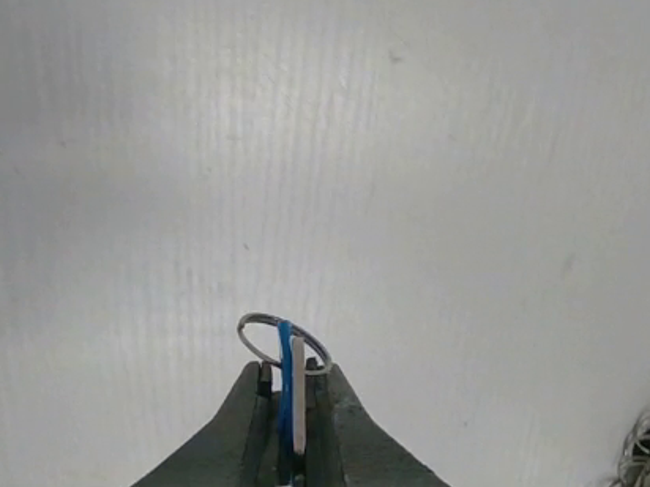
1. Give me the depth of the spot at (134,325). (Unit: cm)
about 24.1 cm
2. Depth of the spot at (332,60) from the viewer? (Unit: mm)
about 236 mm
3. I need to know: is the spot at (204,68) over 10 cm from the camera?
yes
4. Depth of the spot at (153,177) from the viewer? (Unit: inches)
about 9.0 in
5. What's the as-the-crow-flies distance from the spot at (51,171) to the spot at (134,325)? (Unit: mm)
about 61 mm
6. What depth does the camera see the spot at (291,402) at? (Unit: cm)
about 11.9 cm
